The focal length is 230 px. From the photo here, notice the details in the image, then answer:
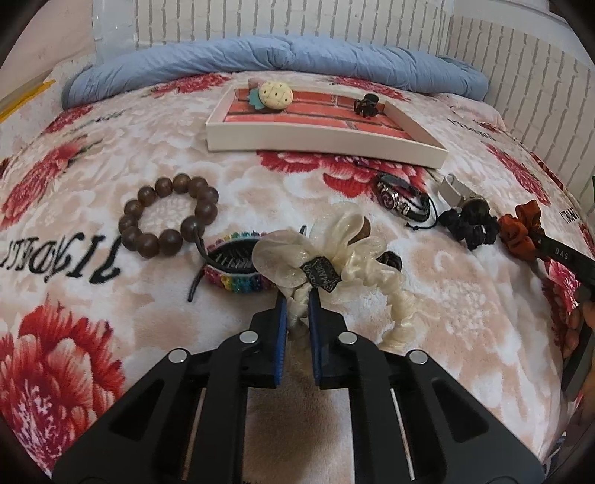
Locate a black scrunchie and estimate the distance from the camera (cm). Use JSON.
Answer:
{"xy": [468, 225], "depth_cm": 18.2}

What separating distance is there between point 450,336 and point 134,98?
0.865 metres

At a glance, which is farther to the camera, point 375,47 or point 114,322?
point 375,47

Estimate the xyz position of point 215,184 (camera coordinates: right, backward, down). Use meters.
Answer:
(-0.080, -0.210, -0.052)

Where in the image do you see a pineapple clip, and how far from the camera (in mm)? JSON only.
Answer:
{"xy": [275, 95], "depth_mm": 328}

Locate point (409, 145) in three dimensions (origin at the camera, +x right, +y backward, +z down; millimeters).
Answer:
(146, -259, -121)

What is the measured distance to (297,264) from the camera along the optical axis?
114 millimetres

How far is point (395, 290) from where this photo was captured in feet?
0.350

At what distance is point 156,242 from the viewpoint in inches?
5.86

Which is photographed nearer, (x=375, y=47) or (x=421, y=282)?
(x=421, y=282)

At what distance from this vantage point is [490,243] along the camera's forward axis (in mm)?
181

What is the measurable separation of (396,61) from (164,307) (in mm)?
1077

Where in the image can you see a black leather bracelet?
[398, 197]

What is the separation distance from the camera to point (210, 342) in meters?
0.115

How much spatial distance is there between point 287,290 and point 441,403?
85 mm

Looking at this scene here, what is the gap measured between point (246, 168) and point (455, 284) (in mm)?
229

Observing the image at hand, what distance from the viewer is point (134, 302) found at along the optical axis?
0.123 metres

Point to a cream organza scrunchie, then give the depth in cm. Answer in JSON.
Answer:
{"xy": [327, 253], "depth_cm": 11.7}

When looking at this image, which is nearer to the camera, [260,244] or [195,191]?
[260,244]

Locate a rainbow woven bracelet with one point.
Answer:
(238, 283)

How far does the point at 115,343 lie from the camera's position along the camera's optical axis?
0.101 m

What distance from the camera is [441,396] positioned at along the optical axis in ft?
0.153

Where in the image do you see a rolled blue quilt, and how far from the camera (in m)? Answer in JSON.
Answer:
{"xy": [279, 63], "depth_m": 0.651}
